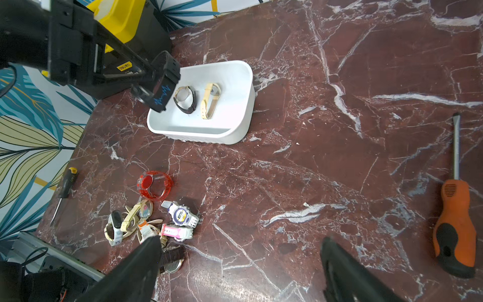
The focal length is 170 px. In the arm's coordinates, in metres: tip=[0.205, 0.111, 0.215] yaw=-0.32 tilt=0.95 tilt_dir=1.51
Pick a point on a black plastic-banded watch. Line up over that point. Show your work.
Black plastic-banded watch: at (167, 86)
Spot straight below the gripper: (282, 238)
Gap right in the image: about -0.111 m
Gap up in the image: about 0.172 m
Image right, in the arm's axes = (cos(yaw), sin(yaw)) = (cos(-0.32), sin(-0.32)) = (0.949, -0.315)
Image up, in the arm's axes = (-sin(yaw), cos(yaw)) = (0.315, 0.949)
Move = gap right * image right + gap up * image up = -0.111 * (0.949, -0.315) + 0.172 * (0.315, 0.949) = (-0.051, 0.198) m
New position = tip + move = (0.205, 0.111) + (-0.051, 0.198) = (0.154, 0.309) m
Distance to move = sqrt((-0.051)^2 + 0.198^2) = 0.204 m
Lined up to begin with (within 0.02 m)? 0.204 >= 0.02, so no
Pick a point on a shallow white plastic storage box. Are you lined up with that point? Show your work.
Shallow white plastic storage box: at (209, 137)
Spot straight below the gripper: (282, 238)
Gap right in the image: about -0.105 m
Gap up in the image: about 0.155 m
Image right, in the arm's axes = (cos(yaw), sin(yaw)) = (cos(-0.32), sin(-0.32)) = (0.949, -0.315)
Image up, in the arm's axes = (-sin(yaw), cos(yaw)) = (0.315, 0.949)
Move = gap right * image right + gap up * image up = -0.105 * (0.949, -0.315) + 0.155 * (0.315, 0.949) = (-0.051, 0.180) m
New position = tip + move = (0.205, 0.111) + (-0.051, 0.180) = (0.154, 0.291) m
Distance to move = sqrt((-0.051)^2 + 0.180^2) = 0.187 m
Lined up (within 0.02 m)? 0.187 >= 0.02, so no
